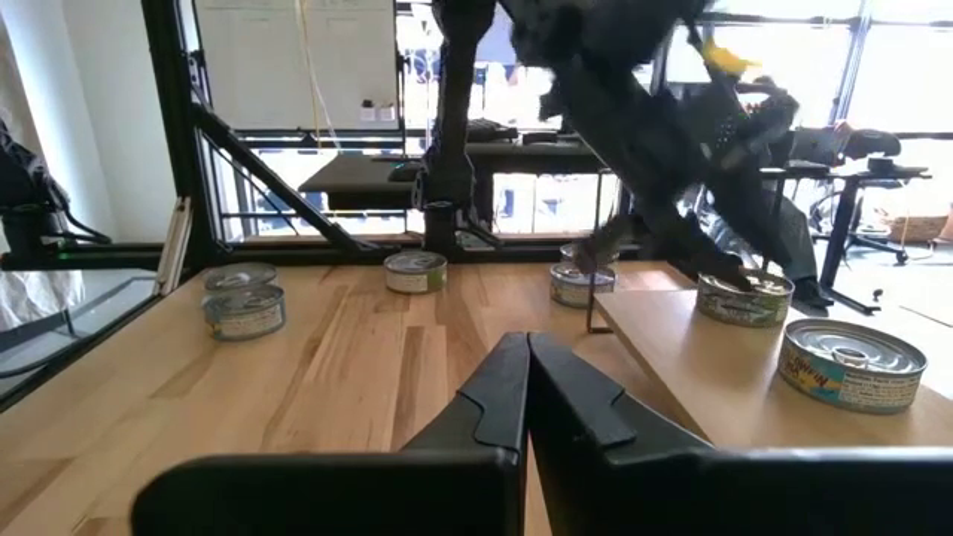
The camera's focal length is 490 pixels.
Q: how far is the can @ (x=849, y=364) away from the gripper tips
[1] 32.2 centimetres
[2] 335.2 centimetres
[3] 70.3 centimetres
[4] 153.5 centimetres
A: 1
